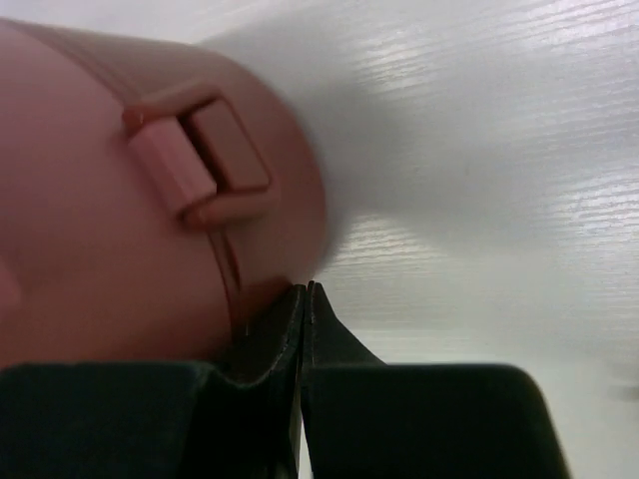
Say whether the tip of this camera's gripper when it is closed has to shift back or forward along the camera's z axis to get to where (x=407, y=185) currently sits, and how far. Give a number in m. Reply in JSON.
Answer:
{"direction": "forward", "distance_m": 0.023}

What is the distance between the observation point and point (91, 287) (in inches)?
3.00

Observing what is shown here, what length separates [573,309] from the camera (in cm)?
16.6

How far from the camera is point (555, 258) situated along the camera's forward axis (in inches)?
6.33

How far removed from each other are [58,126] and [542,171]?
15.6 centimetres

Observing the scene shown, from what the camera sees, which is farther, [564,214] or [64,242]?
[564,214]

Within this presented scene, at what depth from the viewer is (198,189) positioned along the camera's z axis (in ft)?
0.300

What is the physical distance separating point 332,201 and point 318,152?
2.4cm

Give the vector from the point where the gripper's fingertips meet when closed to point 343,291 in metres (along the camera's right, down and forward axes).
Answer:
(0.017, 0.007, 0.058)

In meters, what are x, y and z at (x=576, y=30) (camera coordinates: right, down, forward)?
(0.085, -0.071, 0.131)

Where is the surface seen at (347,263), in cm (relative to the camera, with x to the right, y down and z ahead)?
(1.3, 1.1, 19.9)

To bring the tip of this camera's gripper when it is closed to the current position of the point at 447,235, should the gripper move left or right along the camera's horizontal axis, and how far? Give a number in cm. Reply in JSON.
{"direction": "right", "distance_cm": 6.1}

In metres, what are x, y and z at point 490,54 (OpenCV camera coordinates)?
(0.062, -0.069, 0.142)

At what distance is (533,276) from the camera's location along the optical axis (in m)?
0.167

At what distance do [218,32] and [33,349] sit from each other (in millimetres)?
159

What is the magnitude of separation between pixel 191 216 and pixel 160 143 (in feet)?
0.058

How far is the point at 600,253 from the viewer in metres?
0.154

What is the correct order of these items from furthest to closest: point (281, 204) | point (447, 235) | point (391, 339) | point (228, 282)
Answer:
1. point (391, 339)
2. point (447, 235)
3. point (281, 204)
4. point (228, 282)

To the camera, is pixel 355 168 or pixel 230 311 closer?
pixel 230 311

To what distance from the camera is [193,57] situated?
0.141 meters

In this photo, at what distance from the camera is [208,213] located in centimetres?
9.4

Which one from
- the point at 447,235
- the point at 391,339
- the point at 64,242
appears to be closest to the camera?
the point at 64,242

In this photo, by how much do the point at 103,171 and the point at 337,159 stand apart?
4.45 inches

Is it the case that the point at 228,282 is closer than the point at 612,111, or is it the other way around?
the point at 228,282

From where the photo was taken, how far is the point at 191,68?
0.130 meters

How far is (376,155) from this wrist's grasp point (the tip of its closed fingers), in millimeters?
69

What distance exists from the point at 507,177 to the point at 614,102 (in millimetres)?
41
